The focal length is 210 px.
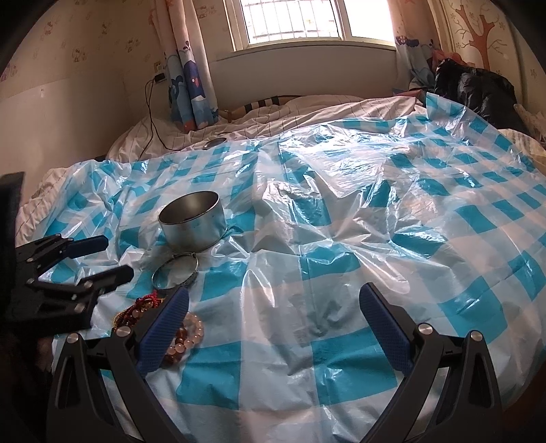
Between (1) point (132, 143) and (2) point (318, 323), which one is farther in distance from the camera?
(1) point (132, 143)

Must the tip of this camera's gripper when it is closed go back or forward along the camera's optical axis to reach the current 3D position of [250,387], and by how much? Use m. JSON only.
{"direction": "back", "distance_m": 0.019}

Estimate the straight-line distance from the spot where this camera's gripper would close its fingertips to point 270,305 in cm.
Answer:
4.9

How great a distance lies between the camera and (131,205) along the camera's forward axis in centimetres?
41.7

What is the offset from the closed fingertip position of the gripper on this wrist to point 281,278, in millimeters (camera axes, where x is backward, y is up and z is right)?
(-60, -10, 5)

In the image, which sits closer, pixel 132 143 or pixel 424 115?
pixel 424 115

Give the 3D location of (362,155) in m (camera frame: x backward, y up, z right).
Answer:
(-0.395, 0.154, 0.186)

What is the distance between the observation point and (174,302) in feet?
0.302

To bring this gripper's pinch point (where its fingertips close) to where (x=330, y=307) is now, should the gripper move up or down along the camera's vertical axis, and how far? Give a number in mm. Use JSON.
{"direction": "down", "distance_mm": 28}

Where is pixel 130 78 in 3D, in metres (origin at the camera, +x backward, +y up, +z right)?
(-0.837, 0.966, -0.926)

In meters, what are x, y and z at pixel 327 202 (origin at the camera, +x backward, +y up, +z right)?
(-0.295, 0.038, 0.077)

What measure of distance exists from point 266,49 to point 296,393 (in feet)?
4.347

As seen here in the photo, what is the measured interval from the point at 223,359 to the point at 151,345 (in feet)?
0.281

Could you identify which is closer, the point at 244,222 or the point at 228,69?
the point at 244,222

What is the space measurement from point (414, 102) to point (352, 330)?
1.054 meters

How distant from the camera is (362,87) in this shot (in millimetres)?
954

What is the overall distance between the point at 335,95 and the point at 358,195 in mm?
941

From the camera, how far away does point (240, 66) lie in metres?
0.894

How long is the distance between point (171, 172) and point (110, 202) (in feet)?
0.718

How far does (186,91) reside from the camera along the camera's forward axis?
790 millimetres

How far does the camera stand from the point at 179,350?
14.0 centimetres

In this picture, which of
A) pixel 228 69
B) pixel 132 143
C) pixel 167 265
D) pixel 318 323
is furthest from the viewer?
pixel 228 69

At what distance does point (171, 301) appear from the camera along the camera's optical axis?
0.090 m

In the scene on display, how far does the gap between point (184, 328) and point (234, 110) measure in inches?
43.33

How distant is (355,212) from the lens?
26.1 cm

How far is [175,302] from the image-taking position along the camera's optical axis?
93mm

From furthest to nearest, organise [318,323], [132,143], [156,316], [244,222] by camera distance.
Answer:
[132,143] > [244,222] > [318,323] > [156,316]
